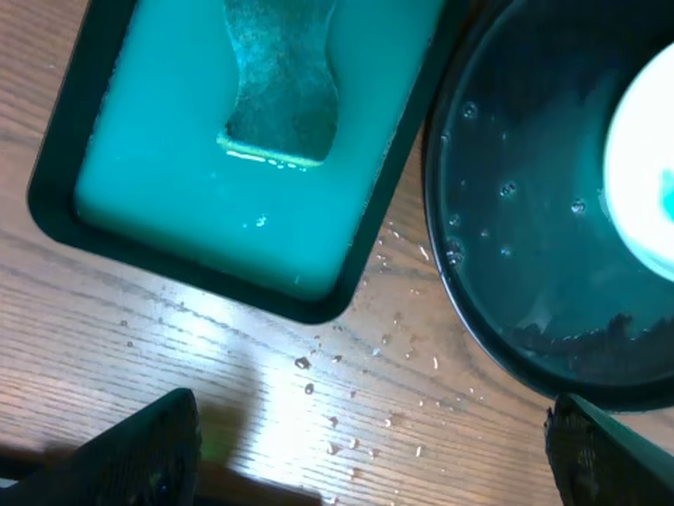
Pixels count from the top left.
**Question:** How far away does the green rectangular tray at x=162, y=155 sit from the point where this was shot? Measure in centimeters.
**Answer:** 29.2 cm

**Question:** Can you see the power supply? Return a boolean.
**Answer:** False

